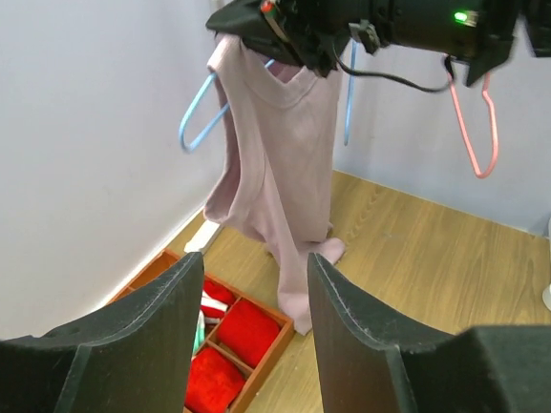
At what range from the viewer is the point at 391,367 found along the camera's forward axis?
1.84 inches

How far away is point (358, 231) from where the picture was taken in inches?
27.71

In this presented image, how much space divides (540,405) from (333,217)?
70.8 cm

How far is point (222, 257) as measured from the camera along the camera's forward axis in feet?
2.23

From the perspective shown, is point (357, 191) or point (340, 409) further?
point (357, 191)

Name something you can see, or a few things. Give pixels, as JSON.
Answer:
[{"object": "pink wire hanger", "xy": [467, 142]}]

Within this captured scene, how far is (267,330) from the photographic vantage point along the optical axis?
0.53m

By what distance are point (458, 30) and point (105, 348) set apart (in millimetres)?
214

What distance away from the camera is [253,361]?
508mm

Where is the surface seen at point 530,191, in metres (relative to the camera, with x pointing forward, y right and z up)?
(0.679, 0.463, 0.028)

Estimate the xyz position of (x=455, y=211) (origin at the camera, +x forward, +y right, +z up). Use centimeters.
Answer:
(72.4, 34.7, -0.9)

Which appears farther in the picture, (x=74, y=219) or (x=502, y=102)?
(x=502, y=102)

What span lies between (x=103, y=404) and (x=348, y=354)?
0.04 meters

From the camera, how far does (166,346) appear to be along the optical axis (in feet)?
0.31

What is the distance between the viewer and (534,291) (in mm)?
593

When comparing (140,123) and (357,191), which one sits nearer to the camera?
(140,123)

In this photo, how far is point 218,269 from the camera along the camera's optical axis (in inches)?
26.05

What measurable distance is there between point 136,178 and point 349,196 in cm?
41.4
